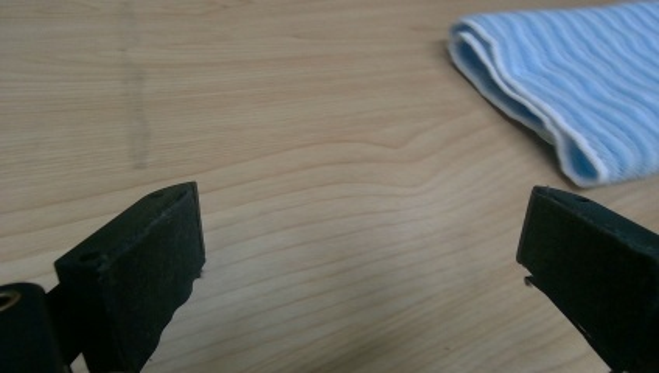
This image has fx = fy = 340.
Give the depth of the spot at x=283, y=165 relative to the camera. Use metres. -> about 0.162 metres
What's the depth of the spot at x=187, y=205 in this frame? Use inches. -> about 3.2 inches
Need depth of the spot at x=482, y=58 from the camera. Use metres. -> about 0.208 metres
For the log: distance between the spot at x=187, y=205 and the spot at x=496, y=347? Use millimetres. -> about 117 millimetres
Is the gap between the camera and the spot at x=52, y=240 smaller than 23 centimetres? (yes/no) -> yes
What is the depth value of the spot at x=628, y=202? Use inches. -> about 6.7 inches
